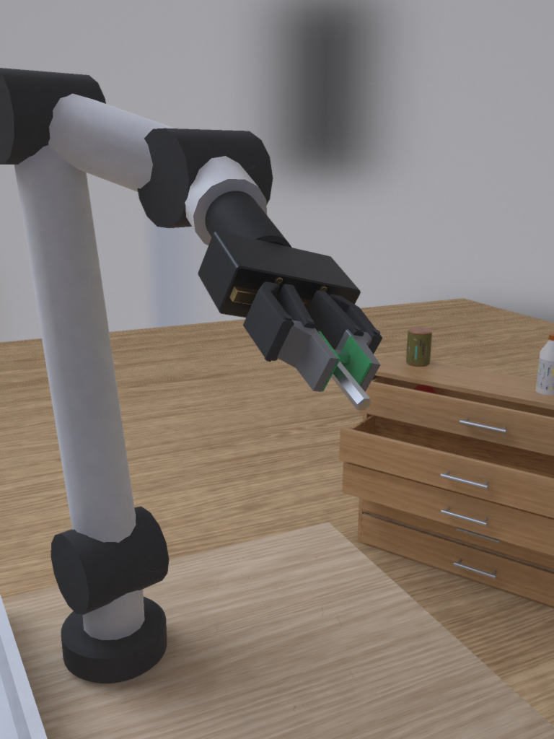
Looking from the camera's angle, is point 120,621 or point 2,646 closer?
point 2,646

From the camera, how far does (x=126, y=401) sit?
367.9 centimetres

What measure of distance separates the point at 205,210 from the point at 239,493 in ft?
7.34

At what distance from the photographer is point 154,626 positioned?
2.338 ft

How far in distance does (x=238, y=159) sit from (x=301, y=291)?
0.568 feet

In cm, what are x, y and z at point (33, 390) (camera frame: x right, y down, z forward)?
(-129.7, 11.0, 384.4)

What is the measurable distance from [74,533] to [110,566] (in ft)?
0.15

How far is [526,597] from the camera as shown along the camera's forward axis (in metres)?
2.07

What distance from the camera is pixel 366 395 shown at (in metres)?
0.39

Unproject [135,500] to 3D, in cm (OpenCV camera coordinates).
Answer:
(-51.6, 47.9, 263.8)

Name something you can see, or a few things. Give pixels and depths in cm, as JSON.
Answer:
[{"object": "hex key", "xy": [350, 383], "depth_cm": 39.6}]

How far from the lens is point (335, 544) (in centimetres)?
93.1

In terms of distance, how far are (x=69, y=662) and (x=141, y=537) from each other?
139mm

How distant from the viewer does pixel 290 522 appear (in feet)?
8.16

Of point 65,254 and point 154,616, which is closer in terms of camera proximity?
point 65,254

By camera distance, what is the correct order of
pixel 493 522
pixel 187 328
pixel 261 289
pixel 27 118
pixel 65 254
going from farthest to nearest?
pixel 187 328 > pixel 493 522 > pixel 65 254 > pixel 27 118 > pixel 261 289

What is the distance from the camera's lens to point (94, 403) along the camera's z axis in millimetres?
648

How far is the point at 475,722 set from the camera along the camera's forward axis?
2.106ft
